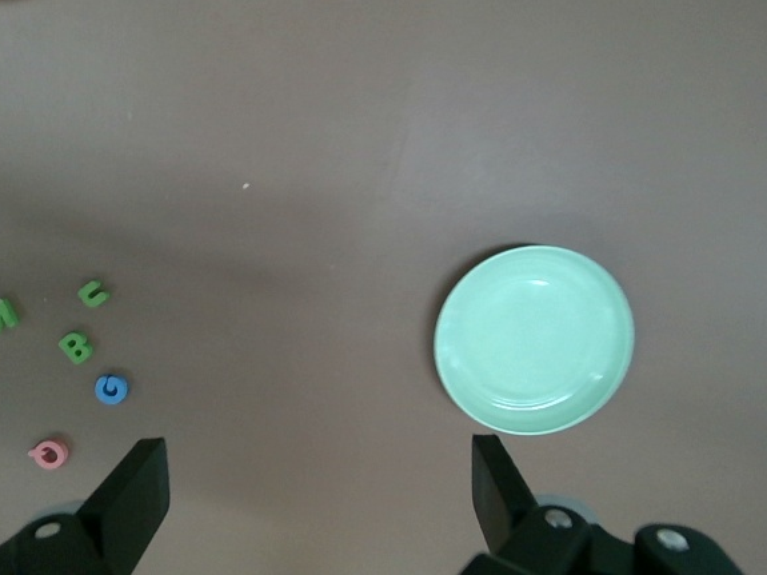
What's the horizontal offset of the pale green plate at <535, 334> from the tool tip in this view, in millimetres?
Estimate: 202 millimetres right.
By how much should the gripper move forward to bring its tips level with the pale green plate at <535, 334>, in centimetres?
Approximately 36.3 centimetres.
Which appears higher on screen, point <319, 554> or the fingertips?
The fingertips are higher in the frame.
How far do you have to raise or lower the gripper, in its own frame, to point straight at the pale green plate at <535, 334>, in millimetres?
Move the gripper 63 millimetres down.
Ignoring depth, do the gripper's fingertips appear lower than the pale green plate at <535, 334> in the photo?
Yes.
